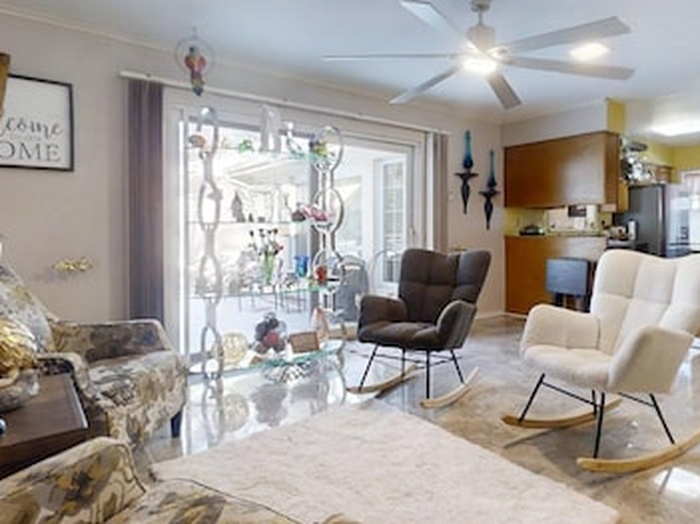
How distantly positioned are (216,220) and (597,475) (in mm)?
2588

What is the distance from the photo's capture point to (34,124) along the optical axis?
11.2ft

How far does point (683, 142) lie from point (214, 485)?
7.33 meters

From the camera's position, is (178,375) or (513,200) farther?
(513,200)

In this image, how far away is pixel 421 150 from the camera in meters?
5.22

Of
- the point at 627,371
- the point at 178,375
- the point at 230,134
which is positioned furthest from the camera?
the point at 230,134

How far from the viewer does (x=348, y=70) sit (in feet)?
13.4

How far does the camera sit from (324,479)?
89.2 inches

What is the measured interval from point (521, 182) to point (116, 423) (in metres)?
4.73

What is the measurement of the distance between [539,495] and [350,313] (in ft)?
10.5

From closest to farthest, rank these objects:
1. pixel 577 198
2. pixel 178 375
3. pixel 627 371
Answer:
pixel 627 371 < pixel 178 375 < pixel 577 198

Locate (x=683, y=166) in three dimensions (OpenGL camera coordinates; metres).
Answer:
(5.01, 1.44, -7.06)

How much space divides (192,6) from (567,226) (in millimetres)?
4198

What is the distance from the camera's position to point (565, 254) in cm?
520

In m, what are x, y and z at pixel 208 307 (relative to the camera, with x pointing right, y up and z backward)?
(-0.84, -0.27, -3.43)

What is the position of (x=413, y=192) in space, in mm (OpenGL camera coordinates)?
(681, 725, -5260)

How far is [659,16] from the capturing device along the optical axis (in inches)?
110

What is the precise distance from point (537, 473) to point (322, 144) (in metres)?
2.49

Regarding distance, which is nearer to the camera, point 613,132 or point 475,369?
point 475,369

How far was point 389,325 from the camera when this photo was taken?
340 centimetres

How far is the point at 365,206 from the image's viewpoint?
17.7 ft

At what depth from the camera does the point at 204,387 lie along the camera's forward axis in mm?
3464
